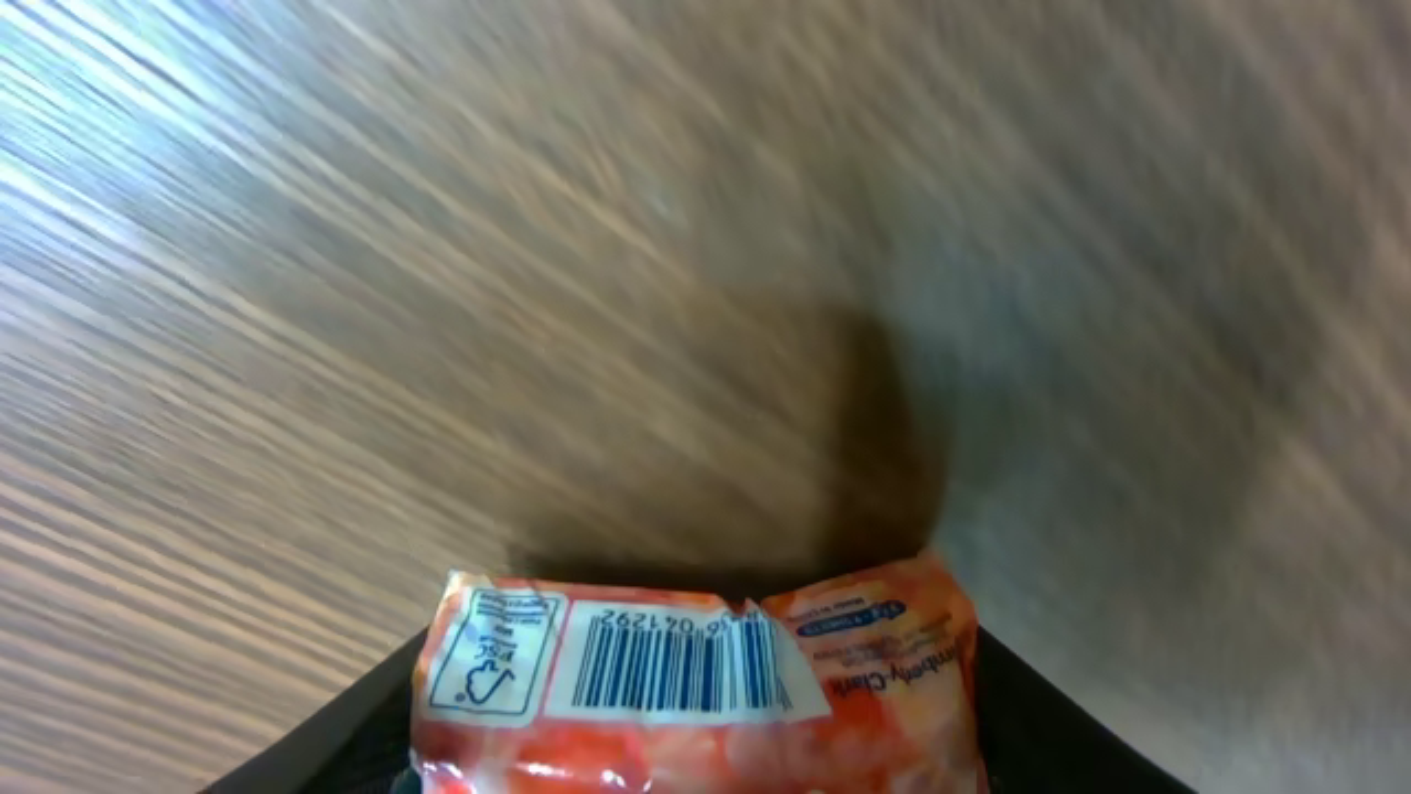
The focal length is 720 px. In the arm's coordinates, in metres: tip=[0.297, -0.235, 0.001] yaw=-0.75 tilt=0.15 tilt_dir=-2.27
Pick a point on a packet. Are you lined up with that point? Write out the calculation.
Packet: at (706, 704)
Where the gripper would land: (700, 583)
Error right in the image ≈ 0.000 m
Error up in the image ≈ 0.018 m (measured in the arm's xy plane; from this camera angle, the point appears below the landing spot)
Image right, in the arm's axes = (cos(yaw), sin(yaw)) = (cos(-0.75), sin(-0.75)) = (0.732, -0.682)
Image up, in the arm's axes = (-sin(yaw), cos(yaw)) = (0.682, 0.732)
Move = error right * image right + error up * image up = 0.000 * (0.732, -0.682) + 0.018 * (0.682, 0.732) = (0.012, 0.013) m
Target = tip + move = (0.297, -0.235) + (0.012, 0.013) = (0.309, -0.222) m
Distance to move = sqrt(0.012^2 + 0.013^2) = 0.018 m
Lined up (within 0.02 m)? 0.018 < 0.02, so yes
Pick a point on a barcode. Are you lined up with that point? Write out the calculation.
Barcode: at (671, 660)
Where the gripper would land: (700, 583)
Error right in the image ≈ -0.003 m
Error up in the image ≈ 0.018 m (measured in the arm's xy plane; from this camera angle, the point appears below the landing spot)
Image right, in the arm's axes = (cos(yaw), sin(yaw)) = (cos(-0.75), sin(-0.75)) = (0.732, -0.682)
Image up, in the arm's axes = (-sin(yaw), cos(yaw)) = (0.682, 0.732)
Move = error right * image right + error up * image up = -0.003 * (0.732, -0.682) + 0.018 * (0.682, 0.732) = (0.010, 0.015) m
Target = tip + move = (0.297, -0.235) + (0.010, 0.015) = (0.307, -0.220) m
Distance to move = sqrt(0.010^2 + 0.015^2) = 0.018 m
Lined up (within 0.02 m)? 0.018 < 0.02, so yes
